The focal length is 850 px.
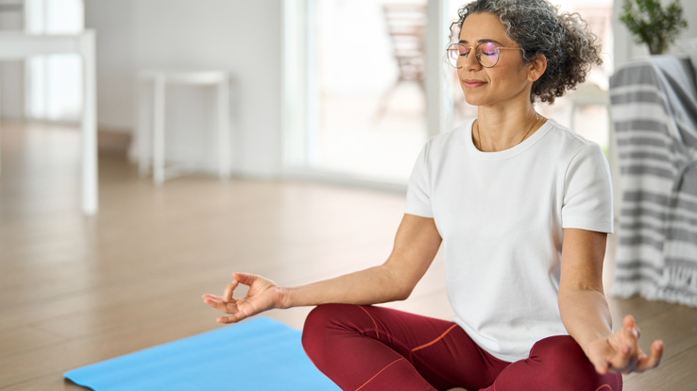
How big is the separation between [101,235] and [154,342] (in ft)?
4.58

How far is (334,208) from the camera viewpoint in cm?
412

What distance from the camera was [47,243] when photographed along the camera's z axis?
131 inches

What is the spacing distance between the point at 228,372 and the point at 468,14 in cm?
100

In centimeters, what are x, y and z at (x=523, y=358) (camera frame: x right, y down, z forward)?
(29, 27, 143)

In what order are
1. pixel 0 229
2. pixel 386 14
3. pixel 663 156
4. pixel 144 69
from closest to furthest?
pixel 663 156 → pixel 0 229 → pixel 386 14 → pixel 144 69

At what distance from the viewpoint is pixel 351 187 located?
470 cm

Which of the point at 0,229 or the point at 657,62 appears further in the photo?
the point at 0,229

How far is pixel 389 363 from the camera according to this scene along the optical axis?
1414 mm

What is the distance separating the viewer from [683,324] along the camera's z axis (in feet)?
7.48

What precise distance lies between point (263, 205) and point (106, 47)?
8.23 ft

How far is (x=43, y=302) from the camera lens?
2531 millimetres

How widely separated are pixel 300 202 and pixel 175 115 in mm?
1548

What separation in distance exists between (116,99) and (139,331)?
4.23 meters

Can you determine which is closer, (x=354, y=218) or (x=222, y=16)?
(x=354, y=218)

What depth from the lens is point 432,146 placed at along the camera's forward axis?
60.0 inches

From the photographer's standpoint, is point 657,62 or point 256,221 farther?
point 256,221

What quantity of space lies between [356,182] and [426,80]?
0.74m

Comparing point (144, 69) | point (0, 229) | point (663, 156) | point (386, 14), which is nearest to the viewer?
point (663, 156)

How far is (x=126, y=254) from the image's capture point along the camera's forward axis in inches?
124

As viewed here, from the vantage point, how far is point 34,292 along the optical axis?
2644 millimetres

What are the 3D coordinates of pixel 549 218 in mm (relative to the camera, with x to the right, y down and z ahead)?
(320, 37, 1354)

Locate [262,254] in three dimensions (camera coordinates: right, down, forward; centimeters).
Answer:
(-32, 22, 317)
